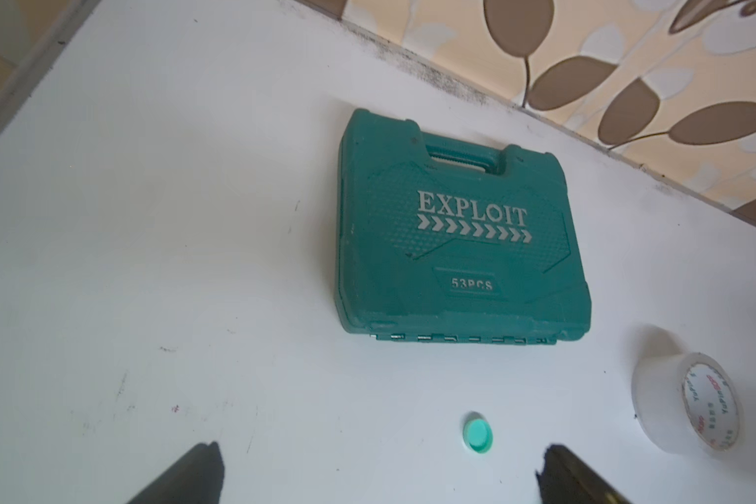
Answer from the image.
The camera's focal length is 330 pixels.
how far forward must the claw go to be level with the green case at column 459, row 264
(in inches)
7.8 inches.
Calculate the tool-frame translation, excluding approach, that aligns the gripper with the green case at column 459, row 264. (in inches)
2.7 inches to the right and 1.3 inches down.
